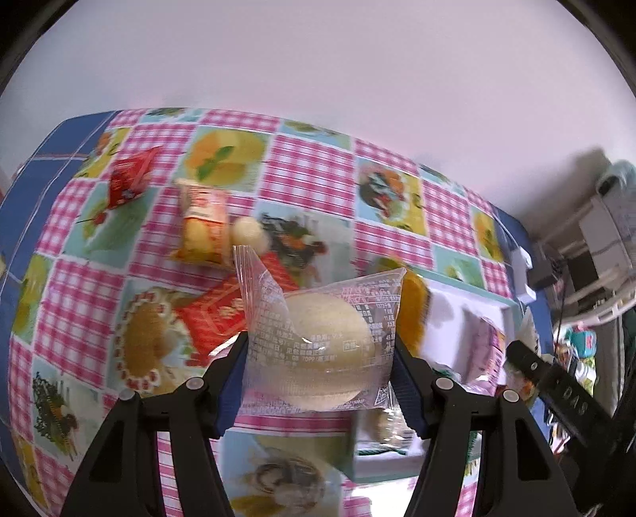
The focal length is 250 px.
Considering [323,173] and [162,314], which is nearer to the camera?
[162,314]

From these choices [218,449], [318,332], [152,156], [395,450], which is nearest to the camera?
[318,332]

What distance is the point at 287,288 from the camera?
23.5 centimetres

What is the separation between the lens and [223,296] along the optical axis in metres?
0.207

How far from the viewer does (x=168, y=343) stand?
0.185 metres

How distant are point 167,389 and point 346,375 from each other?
0.565 feet

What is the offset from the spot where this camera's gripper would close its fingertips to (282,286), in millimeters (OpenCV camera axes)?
(-33, -23, 104)

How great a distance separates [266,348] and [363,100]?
1.205 ft

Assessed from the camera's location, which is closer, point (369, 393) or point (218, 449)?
point (369, 393)

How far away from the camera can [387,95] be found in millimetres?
283

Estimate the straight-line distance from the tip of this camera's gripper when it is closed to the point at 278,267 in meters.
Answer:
0.123

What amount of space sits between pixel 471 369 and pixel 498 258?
9.89 inches

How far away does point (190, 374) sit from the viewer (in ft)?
0.593

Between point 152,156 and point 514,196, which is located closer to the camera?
point 152,156

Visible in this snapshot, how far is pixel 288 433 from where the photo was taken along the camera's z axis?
7.22 inches

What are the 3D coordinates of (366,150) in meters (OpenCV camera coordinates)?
(0.079, -0.196, 0.349)

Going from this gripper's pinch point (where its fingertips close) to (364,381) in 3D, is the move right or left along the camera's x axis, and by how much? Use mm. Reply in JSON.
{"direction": "right", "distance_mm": 21}

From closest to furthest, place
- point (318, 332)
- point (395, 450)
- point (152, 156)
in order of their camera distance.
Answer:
1. point (318, 332)
2. point (395, 450)
3. point (152, 156)

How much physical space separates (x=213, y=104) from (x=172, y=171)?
0.150 meters

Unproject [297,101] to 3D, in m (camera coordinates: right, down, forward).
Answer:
(-0.030, -0.261, 0.304)

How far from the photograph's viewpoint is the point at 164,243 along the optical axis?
21.9 centimetres

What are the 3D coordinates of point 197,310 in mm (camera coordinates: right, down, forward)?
(-104, 32, 194)

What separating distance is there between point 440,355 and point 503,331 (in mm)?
163

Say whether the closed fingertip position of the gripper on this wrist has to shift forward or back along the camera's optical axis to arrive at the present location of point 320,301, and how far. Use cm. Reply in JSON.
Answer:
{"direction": "back", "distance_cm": 2.6}

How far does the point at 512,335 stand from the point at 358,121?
0.424m

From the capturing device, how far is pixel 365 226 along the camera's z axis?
0.298 m

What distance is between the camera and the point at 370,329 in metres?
0.101
